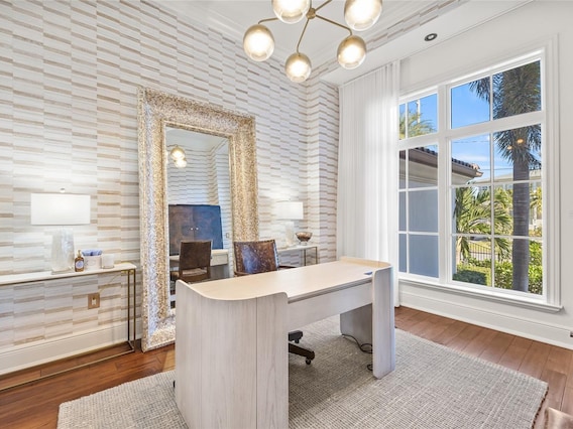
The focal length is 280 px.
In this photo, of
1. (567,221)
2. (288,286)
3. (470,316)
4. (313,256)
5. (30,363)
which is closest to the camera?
(288,286)

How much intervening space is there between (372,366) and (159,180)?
2443mm

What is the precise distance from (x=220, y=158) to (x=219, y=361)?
7.67ft

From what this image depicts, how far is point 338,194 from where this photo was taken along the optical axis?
4192 millimetres

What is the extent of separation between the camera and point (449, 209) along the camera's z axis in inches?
130

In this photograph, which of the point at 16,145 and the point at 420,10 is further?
the point at 420,10

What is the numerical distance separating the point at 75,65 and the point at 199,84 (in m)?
1.12

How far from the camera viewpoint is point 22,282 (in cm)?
189

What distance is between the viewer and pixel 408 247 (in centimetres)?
369

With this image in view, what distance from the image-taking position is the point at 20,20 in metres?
2.09

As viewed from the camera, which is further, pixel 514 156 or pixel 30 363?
pixel 514 156

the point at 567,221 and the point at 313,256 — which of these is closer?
the point at 567,221

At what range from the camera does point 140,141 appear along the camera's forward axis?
99.7 inches

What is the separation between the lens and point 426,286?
3393 mm

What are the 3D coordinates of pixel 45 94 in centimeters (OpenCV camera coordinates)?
(-193, -97, 219)

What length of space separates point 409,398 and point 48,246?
288cm

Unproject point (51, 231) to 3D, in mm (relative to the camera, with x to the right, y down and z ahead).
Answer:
(-1900, 134, 2205)

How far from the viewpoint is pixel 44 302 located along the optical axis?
2.19 m

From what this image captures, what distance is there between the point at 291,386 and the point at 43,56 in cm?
315

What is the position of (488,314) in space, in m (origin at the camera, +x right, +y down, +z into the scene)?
(2.10, 1.04, 2.91)

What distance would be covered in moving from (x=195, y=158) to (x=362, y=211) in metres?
2.30

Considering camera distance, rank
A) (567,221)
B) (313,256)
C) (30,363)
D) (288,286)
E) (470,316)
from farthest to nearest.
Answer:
(313,256) > (470,316) > (567,221) > (30,363) > (288,286)

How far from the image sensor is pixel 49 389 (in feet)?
6.10
